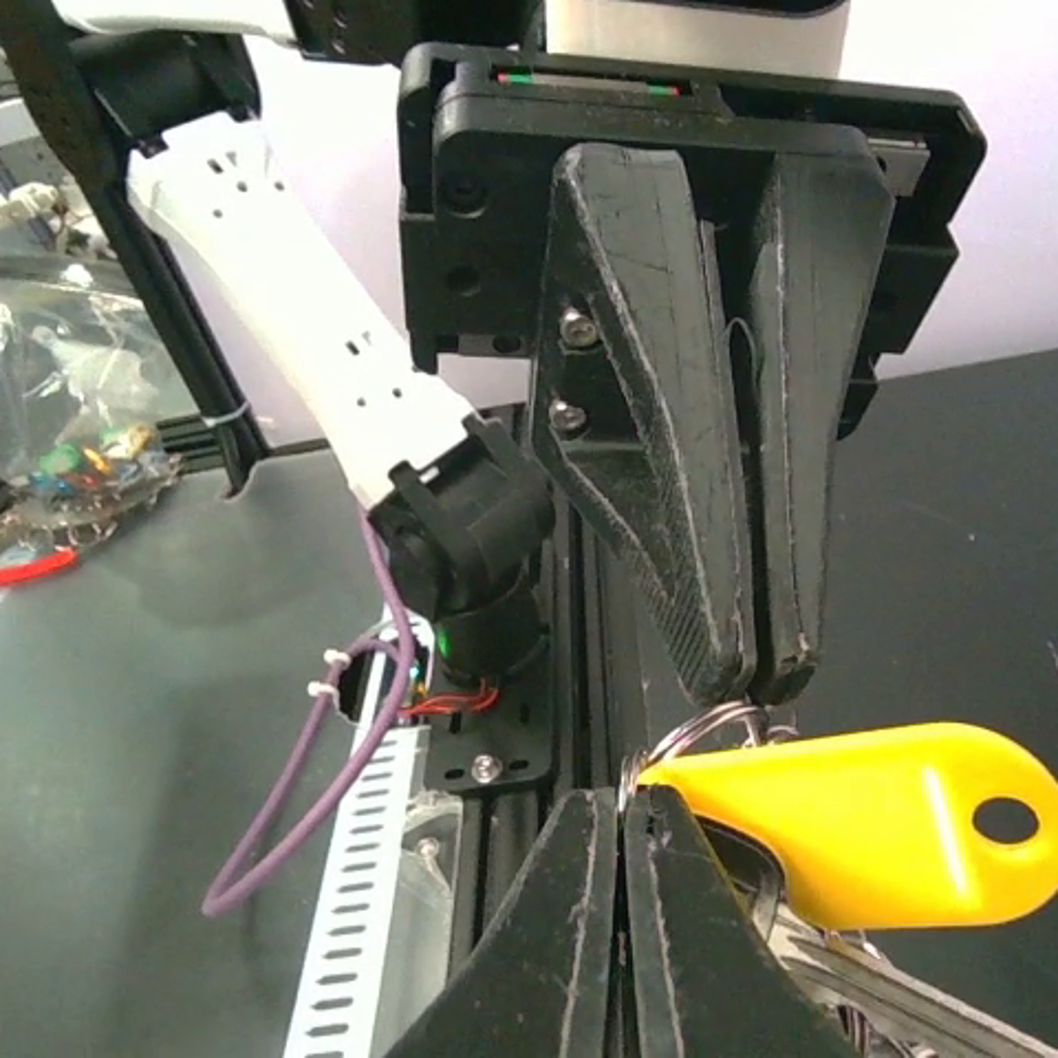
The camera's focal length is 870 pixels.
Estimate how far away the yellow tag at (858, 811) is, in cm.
9.0
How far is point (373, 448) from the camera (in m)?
0.41
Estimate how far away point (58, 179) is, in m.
1.07
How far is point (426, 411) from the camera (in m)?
0.42
